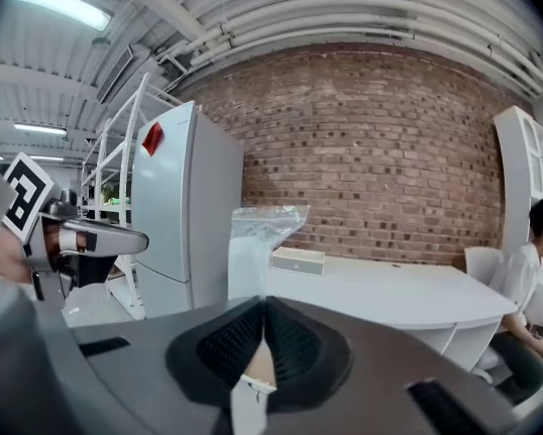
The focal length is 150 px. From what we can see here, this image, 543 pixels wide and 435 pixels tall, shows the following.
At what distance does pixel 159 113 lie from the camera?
3.273 ft

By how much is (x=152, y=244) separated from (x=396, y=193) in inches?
57.17

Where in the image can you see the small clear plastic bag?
(255, 239)

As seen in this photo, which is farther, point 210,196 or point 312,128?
point 312,128

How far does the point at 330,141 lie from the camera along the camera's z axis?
941 mm

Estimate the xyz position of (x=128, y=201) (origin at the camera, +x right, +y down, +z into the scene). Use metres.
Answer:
(-0.958, -0.117, 0.786)

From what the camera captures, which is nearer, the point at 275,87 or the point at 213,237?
the point at 213,237

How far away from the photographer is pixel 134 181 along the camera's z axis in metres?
0.701

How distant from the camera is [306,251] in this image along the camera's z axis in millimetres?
790

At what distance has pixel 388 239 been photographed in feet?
2.783

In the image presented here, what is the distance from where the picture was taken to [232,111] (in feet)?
3.873

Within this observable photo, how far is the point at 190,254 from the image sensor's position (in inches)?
25.33

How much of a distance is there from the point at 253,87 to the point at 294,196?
1.053 meters

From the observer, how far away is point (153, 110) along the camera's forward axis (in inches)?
36.80

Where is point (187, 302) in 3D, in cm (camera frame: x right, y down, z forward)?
(-40.6, 41.0, 61.5)

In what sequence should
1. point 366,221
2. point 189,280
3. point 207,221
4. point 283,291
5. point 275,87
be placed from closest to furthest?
point 283,291 → point 189,280 → point 207,221 → point 366,221 → point 275,87

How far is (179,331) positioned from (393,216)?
113.5 cm

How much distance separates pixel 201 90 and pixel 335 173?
168.2 centimetres
